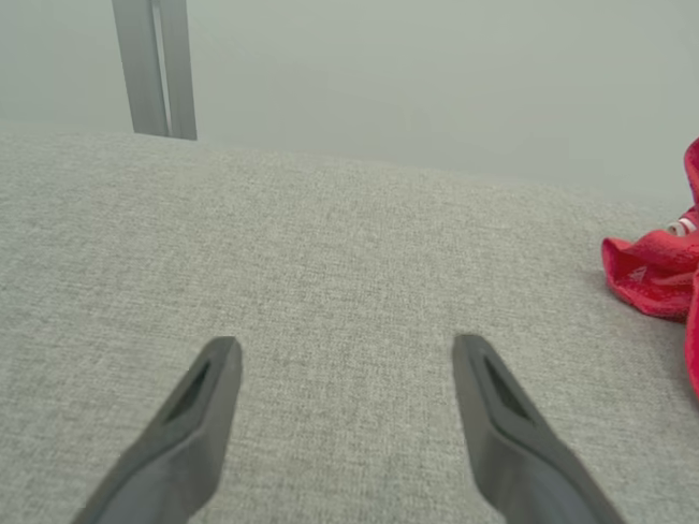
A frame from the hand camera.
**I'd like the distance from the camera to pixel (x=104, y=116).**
632 mm.

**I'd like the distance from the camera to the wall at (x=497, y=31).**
549 mm.

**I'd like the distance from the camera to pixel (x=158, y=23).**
576 mm.

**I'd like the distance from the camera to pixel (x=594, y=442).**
151 mm.

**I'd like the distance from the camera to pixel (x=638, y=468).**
145 mm.

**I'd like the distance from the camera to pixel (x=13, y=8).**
573 mm.

